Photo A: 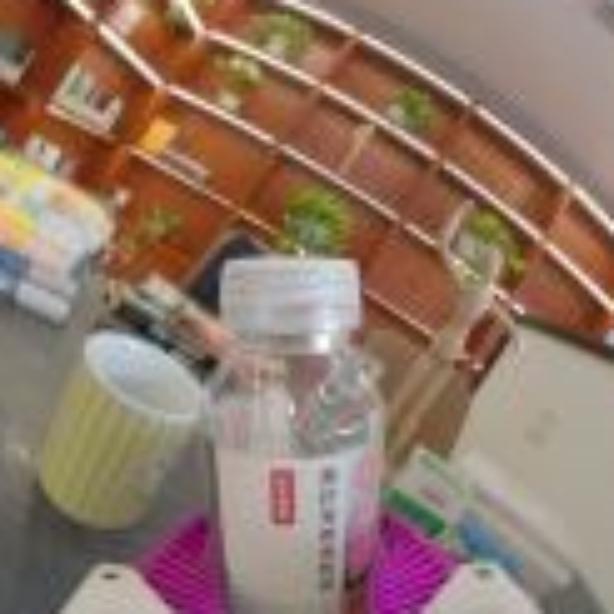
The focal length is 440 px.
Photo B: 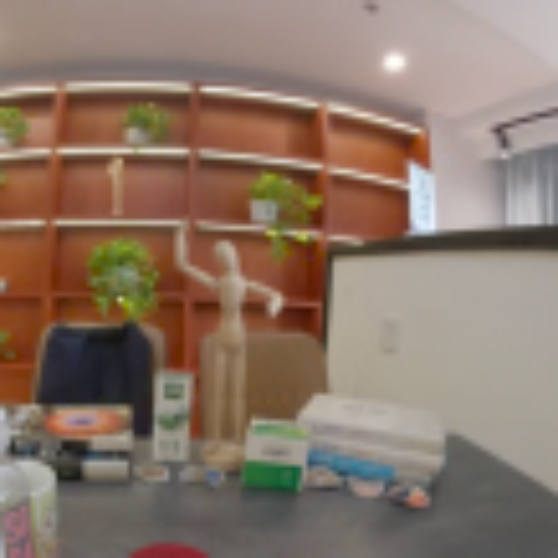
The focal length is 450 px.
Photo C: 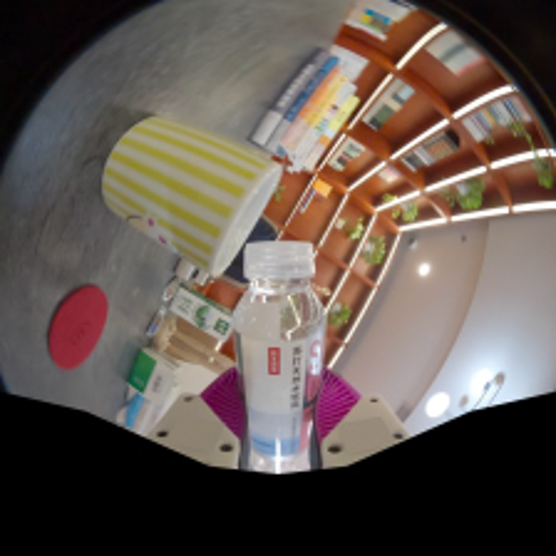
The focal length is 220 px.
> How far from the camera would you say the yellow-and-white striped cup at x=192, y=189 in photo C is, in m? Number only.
0.09
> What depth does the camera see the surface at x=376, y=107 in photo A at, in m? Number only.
2.40
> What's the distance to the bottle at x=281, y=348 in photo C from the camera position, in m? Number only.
0.09
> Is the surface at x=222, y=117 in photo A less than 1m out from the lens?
Nope.
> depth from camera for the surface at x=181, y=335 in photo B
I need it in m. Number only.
2.66
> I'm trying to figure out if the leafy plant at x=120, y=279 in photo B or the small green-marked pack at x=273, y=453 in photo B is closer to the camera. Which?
small green-marked pack
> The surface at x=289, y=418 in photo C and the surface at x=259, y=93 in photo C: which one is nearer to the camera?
surface at x=289, y=418 in photo C
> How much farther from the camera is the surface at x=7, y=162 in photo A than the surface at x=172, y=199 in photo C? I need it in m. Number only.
0.34
